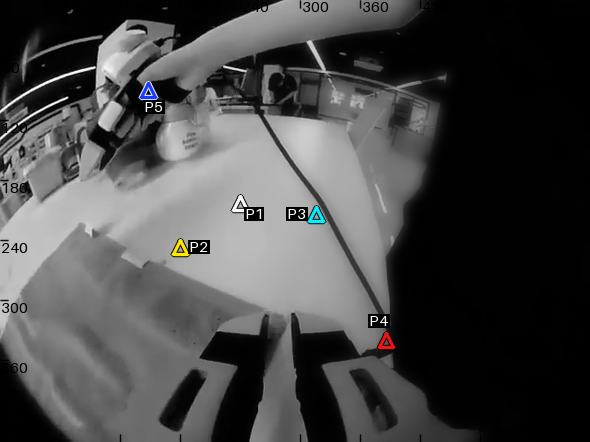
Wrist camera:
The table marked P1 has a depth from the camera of 10.2 inches.
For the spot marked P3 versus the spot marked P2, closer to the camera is the spot marked P2.
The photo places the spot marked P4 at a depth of 4.7 inches.
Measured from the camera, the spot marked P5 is 5.9 inches away.
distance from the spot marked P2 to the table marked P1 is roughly 4.1 inches
